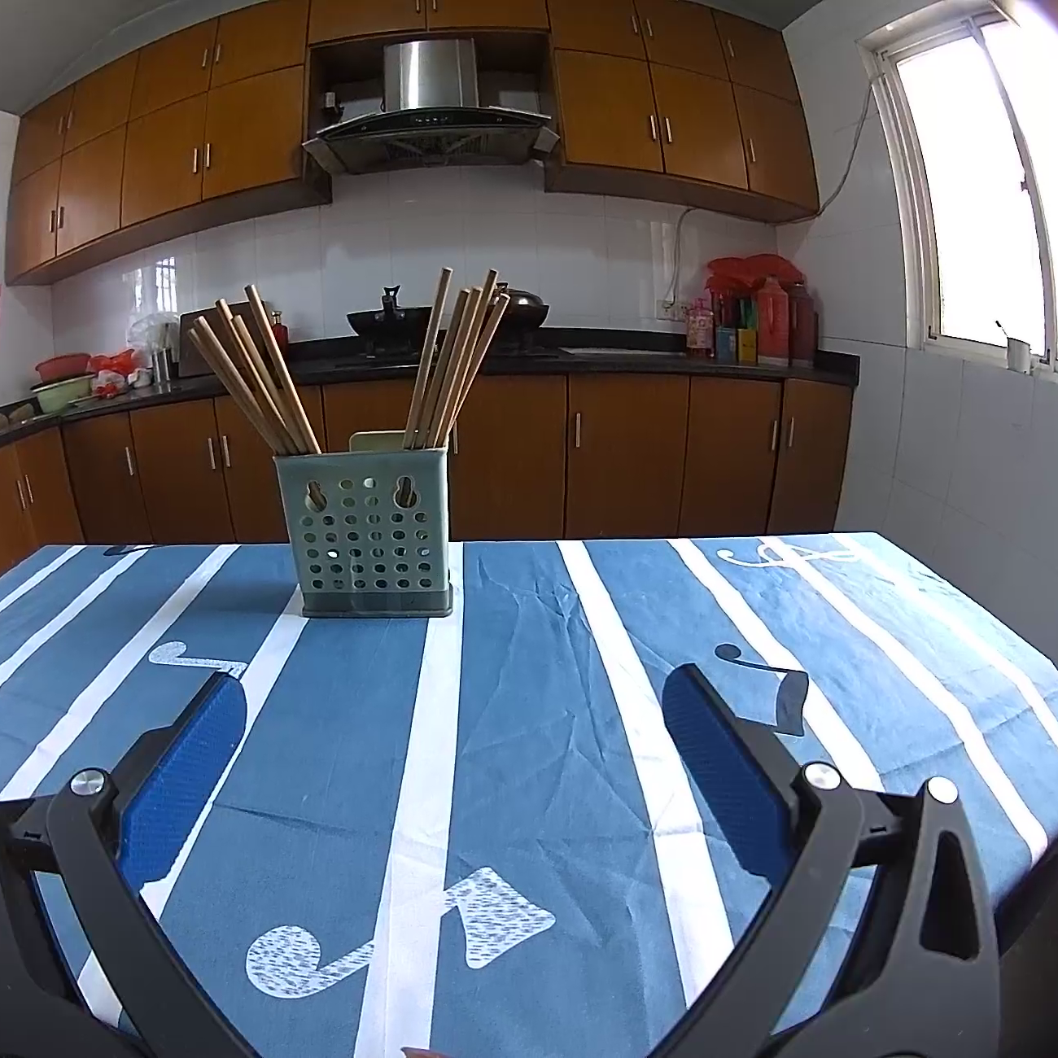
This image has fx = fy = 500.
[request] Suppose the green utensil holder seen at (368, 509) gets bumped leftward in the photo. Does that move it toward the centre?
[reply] No.
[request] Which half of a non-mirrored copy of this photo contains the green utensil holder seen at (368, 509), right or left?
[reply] Left.
